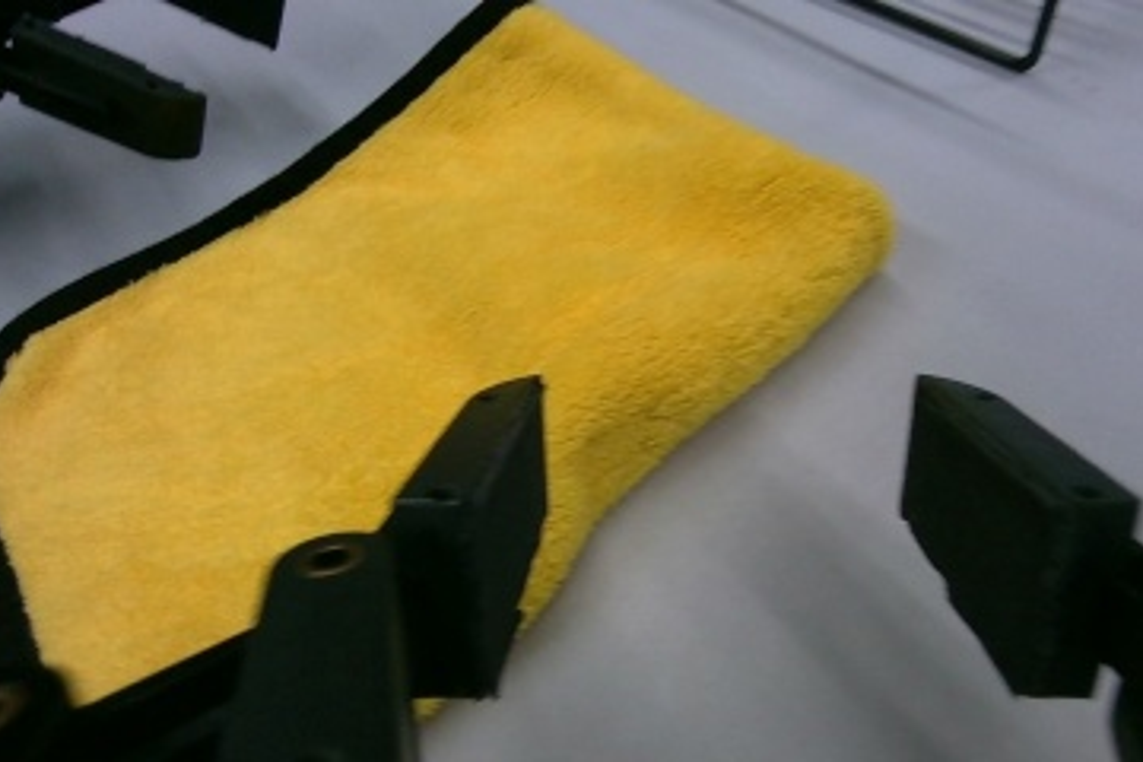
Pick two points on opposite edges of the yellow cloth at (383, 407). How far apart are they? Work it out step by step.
Actual size ≈ 19.3 cm
Edges: (38, 641), (774, 143)
Size in the image = √((774 − 38)² + (641 − 143)²) = 889 px
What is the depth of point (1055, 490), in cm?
7.1
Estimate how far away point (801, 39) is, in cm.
23.6
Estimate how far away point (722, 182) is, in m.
0.170
